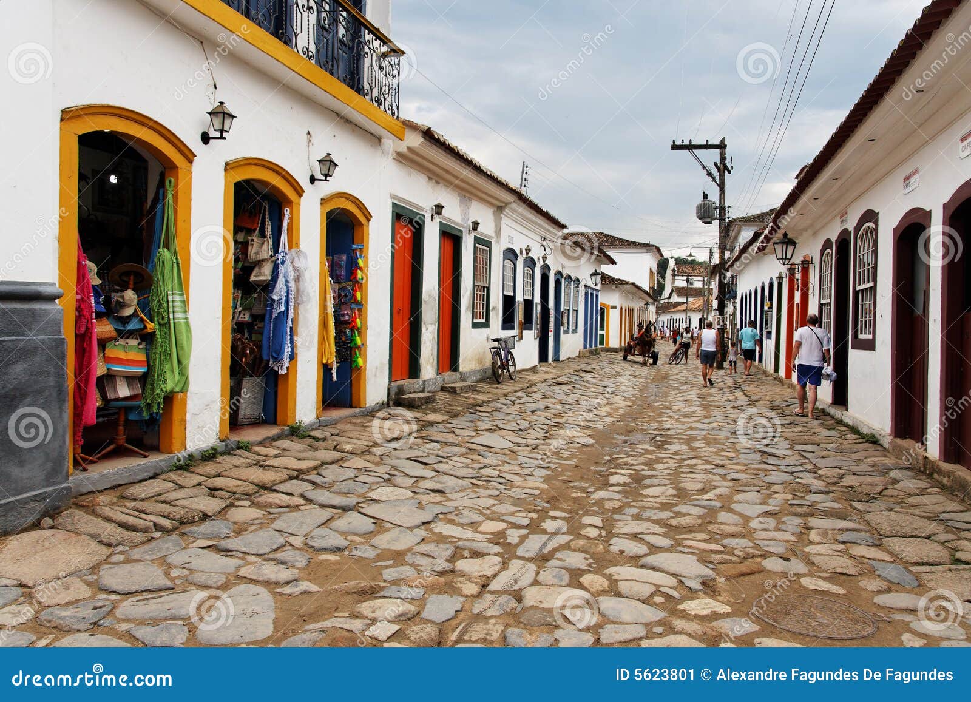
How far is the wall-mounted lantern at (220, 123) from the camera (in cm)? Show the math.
Endpoints: (223, 101), (206, 145)
True size ≈ 39.8 cm
Apparent size = √((223 - 206)² + (145 - 101)²) = 47 px
Focal length ≈ 690 px
Distance from the camera = focal length × true size / apparent size = 690 × 39.8 / 47 = 584.3 cm
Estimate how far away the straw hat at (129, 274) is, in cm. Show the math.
Endpoints: (109, 272), (152, 281)
True size ≈ 35.6 cm
Apparent size = √((152 - 109)² + (281 - 272)²) = 44 px
Distance from the camera = focal length × true size / apparent size = 690 × 35.6 / 44 = 558.3 cm
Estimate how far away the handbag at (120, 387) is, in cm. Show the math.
Endpoints: (103, 387), (141, 387)
True size ≈ 29.4 cm
Apparent size = 141 - 103 = 38 px
Distance from the camera = focal length × true size / apparent size = 690 × 29.4 / 38 = 533.8 cm
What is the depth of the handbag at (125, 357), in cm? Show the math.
Endpoints: (103, 357), (147, 357)
True size ≈ 34.0 cm
Apparent size = 147 - 103 = 44 px
Distance from the camera = focal length × true size / apparent size = 690 × 34.0 / 44 = 533.2 cm
